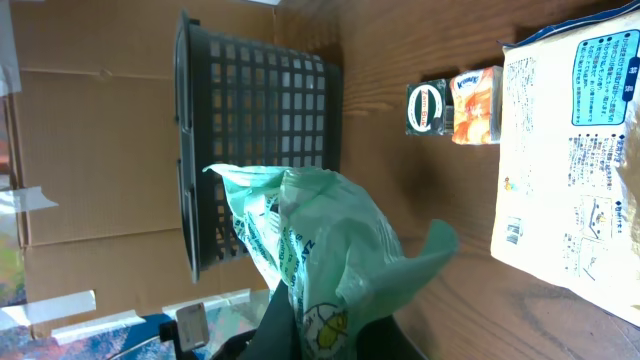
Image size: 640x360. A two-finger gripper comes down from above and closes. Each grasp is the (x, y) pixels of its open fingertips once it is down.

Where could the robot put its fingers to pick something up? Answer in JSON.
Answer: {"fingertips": [[426, 74], [429, 141]]}

